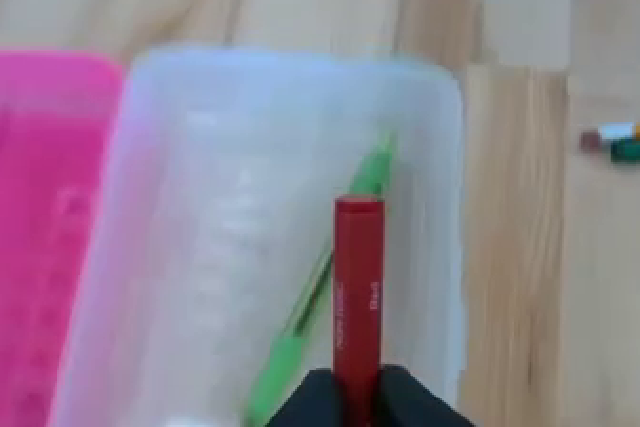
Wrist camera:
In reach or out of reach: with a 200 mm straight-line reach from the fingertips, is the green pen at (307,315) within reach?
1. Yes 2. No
1. Yes
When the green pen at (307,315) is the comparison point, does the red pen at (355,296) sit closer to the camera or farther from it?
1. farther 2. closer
2. closer
